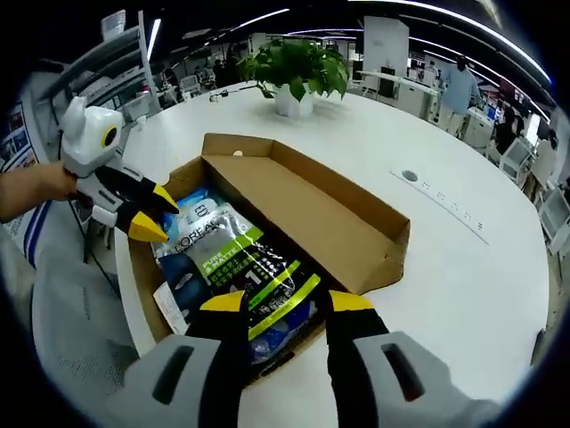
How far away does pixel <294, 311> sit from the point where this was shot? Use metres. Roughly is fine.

0.15

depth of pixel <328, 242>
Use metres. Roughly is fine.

0.18

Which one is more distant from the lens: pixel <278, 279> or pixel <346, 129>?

pixel <346, 129>

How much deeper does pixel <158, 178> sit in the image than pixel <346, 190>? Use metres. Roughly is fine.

0.14

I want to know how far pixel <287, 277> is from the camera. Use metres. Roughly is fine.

0.15

